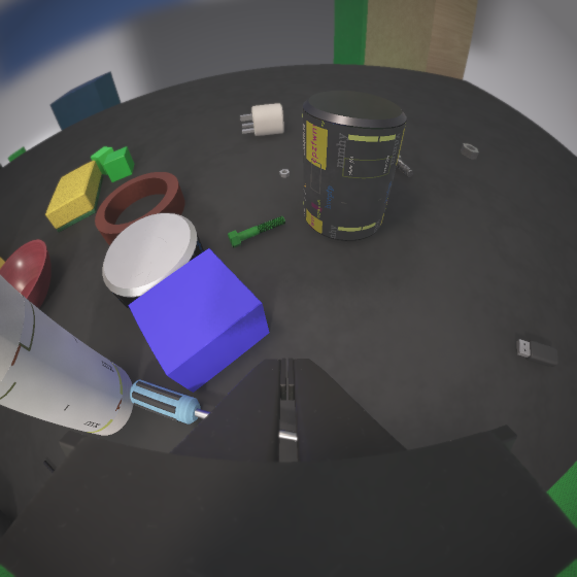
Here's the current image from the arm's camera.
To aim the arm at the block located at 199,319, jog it 49 mm left and 11 mm up.
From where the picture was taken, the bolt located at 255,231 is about 229 mm away.
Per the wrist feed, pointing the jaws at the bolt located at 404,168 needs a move up.
